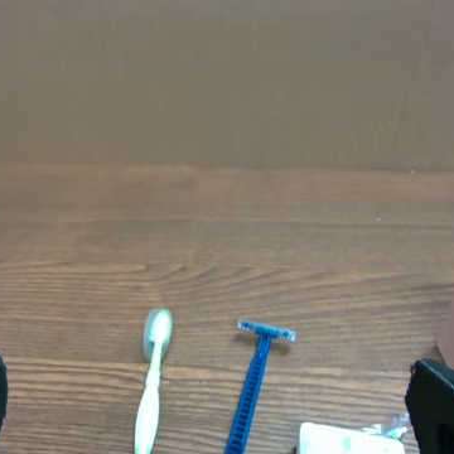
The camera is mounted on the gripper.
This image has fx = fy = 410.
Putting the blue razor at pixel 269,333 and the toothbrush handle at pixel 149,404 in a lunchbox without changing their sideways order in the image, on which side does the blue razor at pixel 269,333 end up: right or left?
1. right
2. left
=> 1
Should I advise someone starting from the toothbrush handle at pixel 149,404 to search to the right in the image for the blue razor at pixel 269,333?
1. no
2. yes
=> 2
